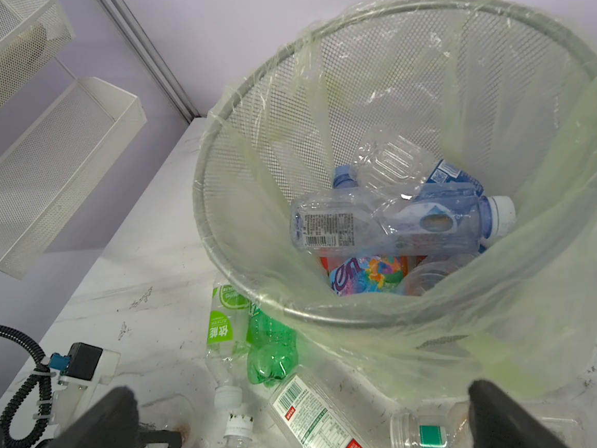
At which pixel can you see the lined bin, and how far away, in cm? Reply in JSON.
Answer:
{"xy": [280, 117], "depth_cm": 32.8}

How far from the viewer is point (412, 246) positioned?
31.1 centimetres

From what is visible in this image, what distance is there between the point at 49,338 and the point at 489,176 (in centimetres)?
73.8

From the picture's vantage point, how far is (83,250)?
2.369ft

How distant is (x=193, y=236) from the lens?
643 mm

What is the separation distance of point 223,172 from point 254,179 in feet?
0.14

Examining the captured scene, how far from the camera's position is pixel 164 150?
2.754ft

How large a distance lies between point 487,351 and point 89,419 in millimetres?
184

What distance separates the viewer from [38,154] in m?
0.60

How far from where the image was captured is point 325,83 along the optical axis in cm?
32.7

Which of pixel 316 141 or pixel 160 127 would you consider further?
pixel 160 127

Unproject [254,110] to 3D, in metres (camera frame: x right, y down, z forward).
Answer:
(-0.040, -0.097, 0.310)

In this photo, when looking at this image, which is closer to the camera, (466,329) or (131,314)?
(466,329)

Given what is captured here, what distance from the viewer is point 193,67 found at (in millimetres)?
755

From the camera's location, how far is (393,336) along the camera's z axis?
0.16 m

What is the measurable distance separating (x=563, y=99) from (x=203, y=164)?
0.24 m

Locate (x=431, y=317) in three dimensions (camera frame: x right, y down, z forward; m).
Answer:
(0.058, 0.037, 0.153)

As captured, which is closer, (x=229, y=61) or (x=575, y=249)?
(x=575, y=249)
